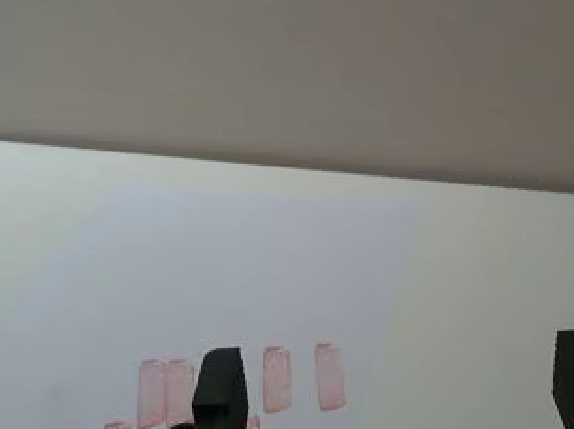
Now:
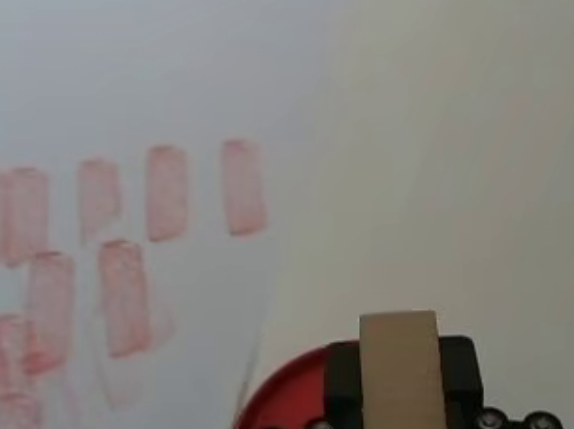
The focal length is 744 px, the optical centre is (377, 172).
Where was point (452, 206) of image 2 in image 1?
[479, 393]
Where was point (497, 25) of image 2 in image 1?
[516, 261]
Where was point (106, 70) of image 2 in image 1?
[235, 291]
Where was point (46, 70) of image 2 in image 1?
[193, 290]
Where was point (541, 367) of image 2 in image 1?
out of view
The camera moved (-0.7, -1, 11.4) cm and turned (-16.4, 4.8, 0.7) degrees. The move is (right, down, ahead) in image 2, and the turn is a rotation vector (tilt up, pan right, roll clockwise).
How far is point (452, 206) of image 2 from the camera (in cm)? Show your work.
Match in image 1: (479, 393)
Lens distortion: small
With the camera's turn undone = (479, 393) rotated by (16.4, -4.8, -0.7) degrees = (414, 172)
Disparity in x = 414 - 452 = -38 px
Pixels from centre = 414 - 377 = 37 px
Depth = (focal length · move right - pixels from centre · move ahead) / disparity = (744 · (-0.7) - 37 · 11.4) / (-38) = (-520.8 - 421.8) / (-38) = -942.6 / (-38) = 24.8 cm
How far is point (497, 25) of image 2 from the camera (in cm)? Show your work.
Match in image 1: (516, 261)
Lens distortion: small
With the camera's turn undone = (516, 261) rotated by (16.4, -4.8, -0.7) degrees = (452, 45)
Disparity in x = 452 - 497 = -45 px
Pixels from centre = 452 - 377 = 75 px
Depth = (focal length · move right - pixels from centre · move ahead) / disparity = (744 · (-0.7) - 75 · 11.4) / (-45) = (-520.8 - 855) / (-45) = -1375.8 / (-45) = 30.6 cm
